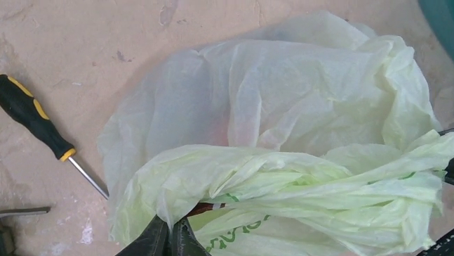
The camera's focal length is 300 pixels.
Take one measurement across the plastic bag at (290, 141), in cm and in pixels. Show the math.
True size ≈ 27.7 cm
Endpoints: (104, 167), (437, 122)
Size in pixels = √((437 - 104)² + (167 - 122)²) = 336 px
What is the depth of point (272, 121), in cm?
19.1
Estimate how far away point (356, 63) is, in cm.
19.5
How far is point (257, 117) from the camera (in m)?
0.184
